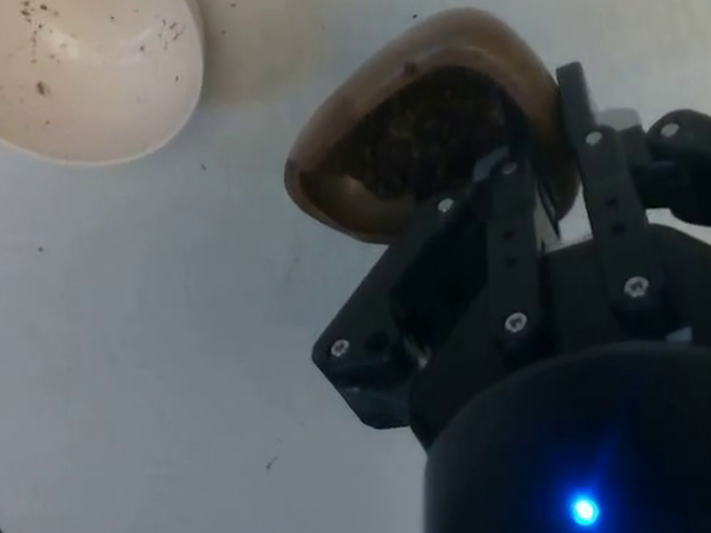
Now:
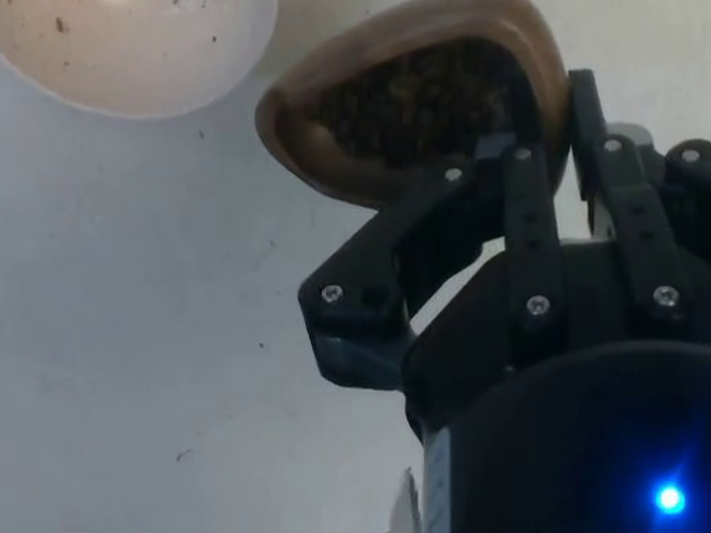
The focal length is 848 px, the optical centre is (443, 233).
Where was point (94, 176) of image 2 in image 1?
[121, 218]
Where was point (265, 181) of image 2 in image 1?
[272, 202]
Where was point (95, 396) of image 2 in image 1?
[178, 416]
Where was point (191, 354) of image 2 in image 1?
[251, 371]
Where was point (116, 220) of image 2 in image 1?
[151, 255]
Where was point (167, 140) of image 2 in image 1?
[174, 176]
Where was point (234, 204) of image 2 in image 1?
[251, 228]
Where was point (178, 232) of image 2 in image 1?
[208, 260]
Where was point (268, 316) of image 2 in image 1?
[311, 330]
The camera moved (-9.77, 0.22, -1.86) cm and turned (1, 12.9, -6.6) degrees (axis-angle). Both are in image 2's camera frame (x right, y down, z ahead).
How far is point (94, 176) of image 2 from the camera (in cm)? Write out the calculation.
Match in image 1: (121, 218)
Lens distortion: small
With the camera's turn undone = (121, 218) rotated by (-1, -12.9, 6.6) degrees = (-118, 179)
Shift in x = -118 - 94 = -212 px
Pixels from centre = -118 - 443 = -561 px
Depth = (focal length * move right - pixels from centre * move ahead) / shift = (848 * (-9.77) - (-561) * (-1.86)) / (-212) = (-8284.96 - 1043.46) / (-212) = -9328.42 / (-212) = 44.0 cm
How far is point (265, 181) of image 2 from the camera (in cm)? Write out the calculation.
Match in image 1: (272, 202)
Lens distortion: small
With the camera's turn undone = (272, 202) rotated by (-1, -12.9, 6.6) degrees = (65, 183)
Shift in x = 65 - 265 = -200 px
Pixels from centre = 65 - 443 = -378 px
Depth = (focal length * move right - pixels from centre * move ahead) / shift = (848 * (-9.77) - (-378) * (-1.86)) / (-200) = (-8284.96 - 703.08) / (-200) = -8988.04 / (-200) = 44.9 cm
